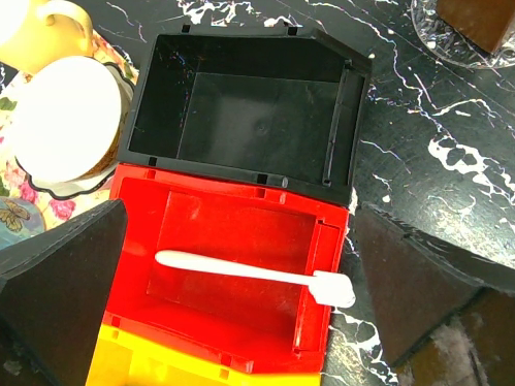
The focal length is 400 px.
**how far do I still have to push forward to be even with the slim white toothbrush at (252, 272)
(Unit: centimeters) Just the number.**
5.1

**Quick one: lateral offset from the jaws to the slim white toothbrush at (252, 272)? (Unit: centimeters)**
right: 0.9

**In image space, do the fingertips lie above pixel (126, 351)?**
yes

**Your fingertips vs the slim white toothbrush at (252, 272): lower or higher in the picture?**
higher

